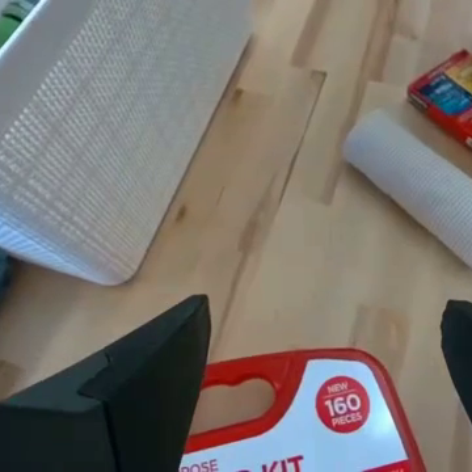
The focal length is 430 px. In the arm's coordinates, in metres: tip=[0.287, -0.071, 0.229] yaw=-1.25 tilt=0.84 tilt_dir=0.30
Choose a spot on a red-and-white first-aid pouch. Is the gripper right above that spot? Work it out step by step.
Red-and-white first-aid pouch: pixel (333, 426)
Going straight down, the gripper lands at: (301, 400)
Offset right in the image ≈ 0.018 m
Offset up in the image ≈ -0.015 m
Image right, in the arm's axes = (cos(yaw), sin(yaw)) = (cos(-1.25), sin(-1.25)) = (0.315, -0.949)
Image up, in the arm's axes = (-sin(yaw), cos(yaw)) = (0.949, 0.315)
Move = offset right × image right + offset up × image up = 0.018 × (0.315, -0.949) + (-0.015) × (0.949, 0.315) = (-0.009, -0.022) m
Target = tip + move = (0.287, -0.071) + (-0.009, -0.022) = (0.278, -0.093) m
Distance to move = √((-0.009)² + (-0.022)²) = 0.024 m
Lined up (within 0.02 m)? 0.024 ≥ 0.02, so no
